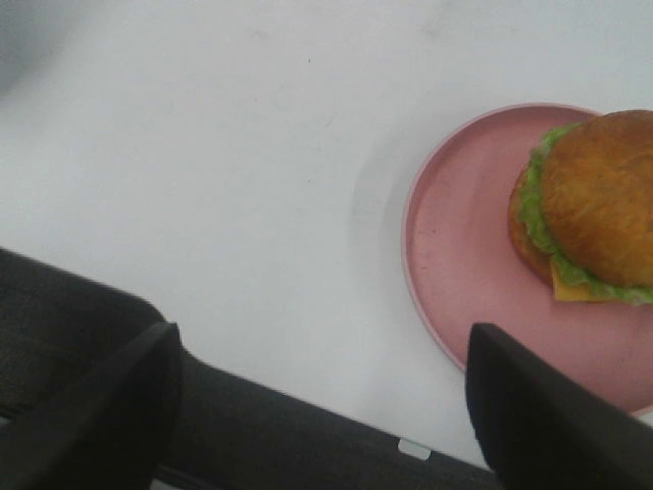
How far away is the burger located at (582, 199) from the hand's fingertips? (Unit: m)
0.200 m.
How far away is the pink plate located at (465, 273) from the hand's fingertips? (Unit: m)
0.231 m.
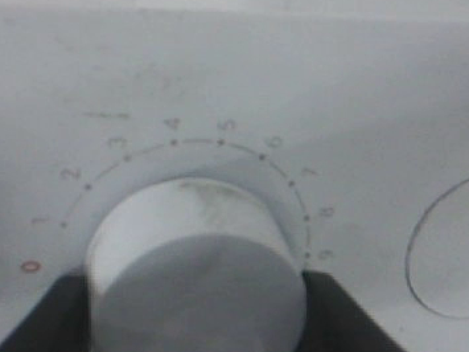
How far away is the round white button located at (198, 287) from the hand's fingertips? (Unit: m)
0.019 m.
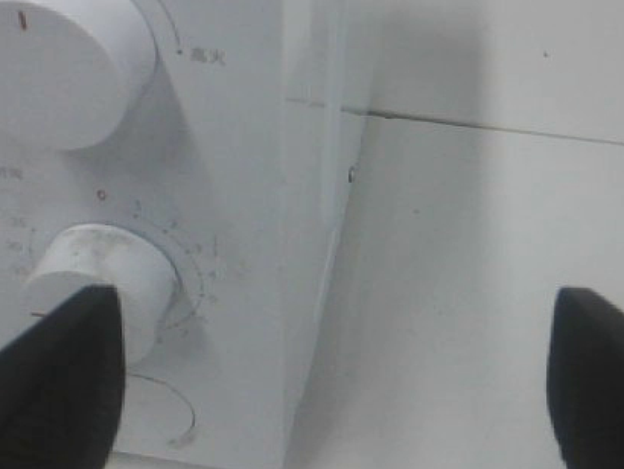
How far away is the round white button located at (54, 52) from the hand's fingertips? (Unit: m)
0.080 m.
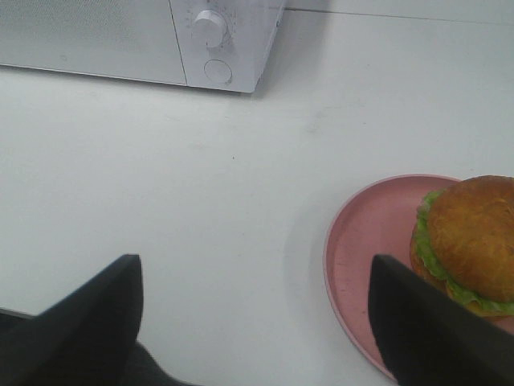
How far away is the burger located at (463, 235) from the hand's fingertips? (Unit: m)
0.228 m.
